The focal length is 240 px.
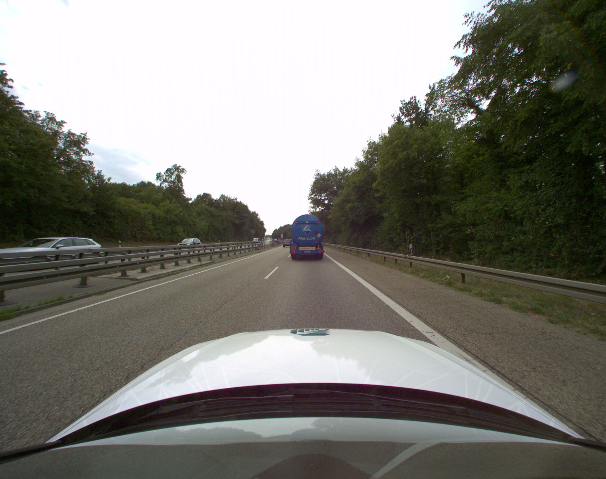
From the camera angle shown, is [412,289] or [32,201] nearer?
[412,289]

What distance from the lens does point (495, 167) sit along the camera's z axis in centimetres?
1165

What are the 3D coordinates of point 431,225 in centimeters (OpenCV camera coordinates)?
(805, -86, 1474)

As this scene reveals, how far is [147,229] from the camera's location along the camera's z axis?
3640 cm

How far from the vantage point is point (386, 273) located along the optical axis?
1051 centimetres

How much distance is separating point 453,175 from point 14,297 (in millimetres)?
20634

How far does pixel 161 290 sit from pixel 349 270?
7.93 meters

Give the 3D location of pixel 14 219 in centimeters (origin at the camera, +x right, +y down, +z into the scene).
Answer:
(-2462, -168, 2080)

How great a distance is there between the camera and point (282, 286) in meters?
7.74

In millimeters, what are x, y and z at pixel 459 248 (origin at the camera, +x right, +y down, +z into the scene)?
(9450, 552, 14240)

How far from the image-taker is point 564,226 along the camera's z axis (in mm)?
7773

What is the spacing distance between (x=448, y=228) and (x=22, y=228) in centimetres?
3425

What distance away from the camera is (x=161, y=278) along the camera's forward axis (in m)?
10.1

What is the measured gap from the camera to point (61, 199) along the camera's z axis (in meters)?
22.2

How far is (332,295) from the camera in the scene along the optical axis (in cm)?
636

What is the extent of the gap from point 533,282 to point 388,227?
1782 centimetres

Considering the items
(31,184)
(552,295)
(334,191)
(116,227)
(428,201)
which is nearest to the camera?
(552,295)

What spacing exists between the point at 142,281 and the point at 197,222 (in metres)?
47.4

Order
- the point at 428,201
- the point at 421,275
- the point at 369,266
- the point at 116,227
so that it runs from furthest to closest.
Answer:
the point at 116,227 → the point at 428,201 → the point at 369,266 → the point at 421,275

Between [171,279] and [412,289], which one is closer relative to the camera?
[412,289]

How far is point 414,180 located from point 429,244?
4745 millimetres

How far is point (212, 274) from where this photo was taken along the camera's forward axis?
36.0ft

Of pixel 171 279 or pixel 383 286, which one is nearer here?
pixel 383 286
